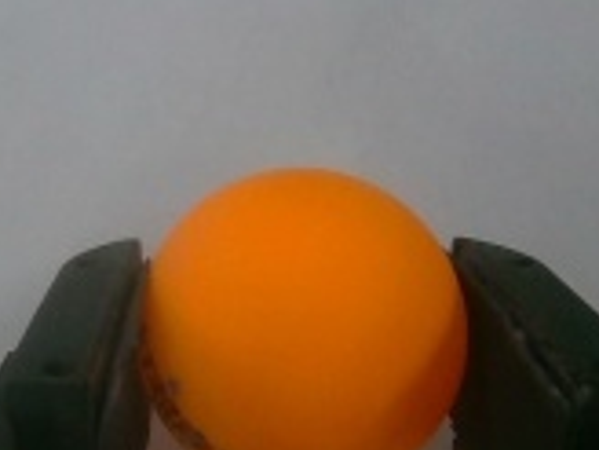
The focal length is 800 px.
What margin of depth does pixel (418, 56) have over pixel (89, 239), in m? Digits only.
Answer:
0.039
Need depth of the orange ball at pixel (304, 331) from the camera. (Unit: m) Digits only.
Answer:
0.071
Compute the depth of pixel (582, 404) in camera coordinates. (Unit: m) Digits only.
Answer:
0.068
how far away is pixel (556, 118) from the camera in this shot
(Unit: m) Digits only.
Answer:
0.165
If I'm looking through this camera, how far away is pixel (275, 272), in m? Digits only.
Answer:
0.073
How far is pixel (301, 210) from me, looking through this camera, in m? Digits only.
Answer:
0.077
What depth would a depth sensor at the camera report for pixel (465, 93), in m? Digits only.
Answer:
0.164
